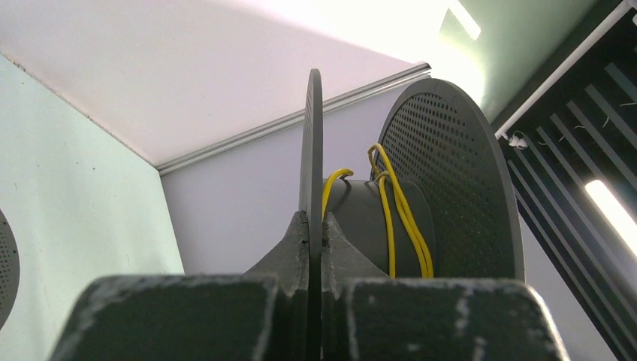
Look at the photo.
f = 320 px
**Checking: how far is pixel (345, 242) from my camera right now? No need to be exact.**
Depth: 0.10 metres.

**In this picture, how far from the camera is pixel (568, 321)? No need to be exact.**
The depth is 0.82 metres.

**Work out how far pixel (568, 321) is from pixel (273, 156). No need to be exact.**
Straight line: 0.92 metres.

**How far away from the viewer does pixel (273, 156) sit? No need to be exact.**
Pixel (273, 156) sits about 1.02 metres away.

